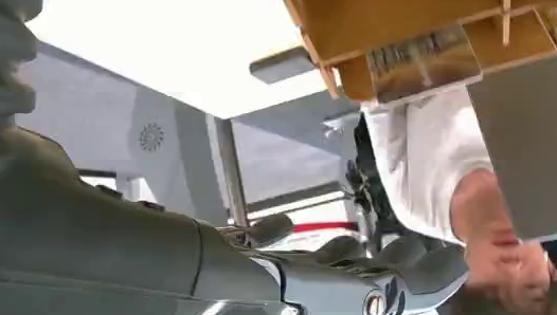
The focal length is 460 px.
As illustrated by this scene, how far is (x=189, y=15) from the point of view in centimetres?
41.5

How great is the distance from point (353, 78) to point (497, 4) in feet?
0.291

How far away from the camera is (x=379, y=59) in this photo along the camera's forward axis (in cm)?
24.3

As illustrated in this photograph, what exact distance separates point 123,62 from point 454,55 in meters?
0.358

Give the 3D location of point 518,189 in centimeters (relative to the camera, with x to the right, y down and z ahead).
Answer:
(18.4, 2.5, 33.1)

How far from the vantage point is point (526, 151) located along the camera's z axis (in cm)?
33.9

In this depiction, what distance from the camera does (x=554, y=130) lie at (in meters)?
0.337

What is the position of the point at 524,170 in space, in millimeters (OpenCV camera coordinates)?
(191, 11, 334)

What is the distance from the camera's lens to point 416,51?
0.773 feet

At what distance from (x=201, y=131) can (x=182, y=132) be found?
90 mm

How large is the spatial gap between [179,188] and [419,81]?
4.222ft

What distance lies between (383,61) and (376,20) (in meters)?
0.023

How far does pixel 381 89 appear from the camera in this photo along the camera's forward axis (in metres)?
0.232

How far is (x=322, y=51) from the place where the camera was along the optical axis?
24.7 centimetres

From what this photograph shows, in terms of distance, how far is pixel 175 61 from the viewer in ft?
1.636

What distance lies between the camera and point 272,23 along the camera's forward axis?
45.0 cm

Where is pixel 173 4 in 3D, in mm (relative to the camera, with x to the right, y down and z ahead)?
(-87, -129, 395)
